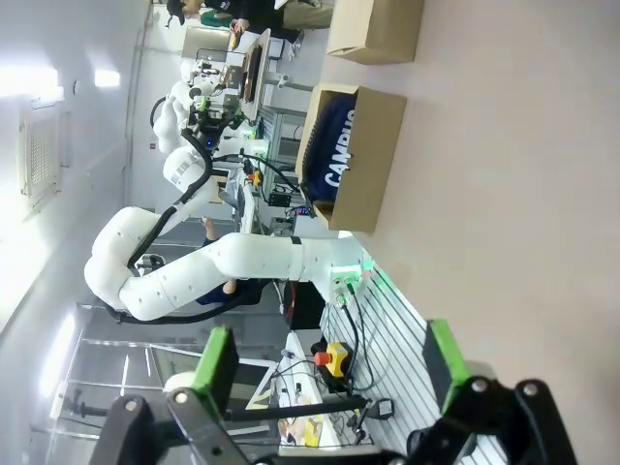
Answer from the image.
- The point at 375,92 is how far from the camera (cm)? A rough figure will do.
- around 50cm
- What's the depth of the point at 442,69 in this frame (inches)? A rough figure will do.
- around 17in
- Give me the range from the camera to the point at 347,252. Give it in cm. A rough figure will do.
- around 90cm
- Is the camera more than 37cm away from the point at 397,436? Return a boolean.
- true
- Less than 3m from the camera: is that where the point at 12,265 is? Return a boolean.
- true
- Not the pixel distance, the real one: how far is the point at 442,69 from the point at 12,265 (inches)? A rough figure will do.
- around 110in
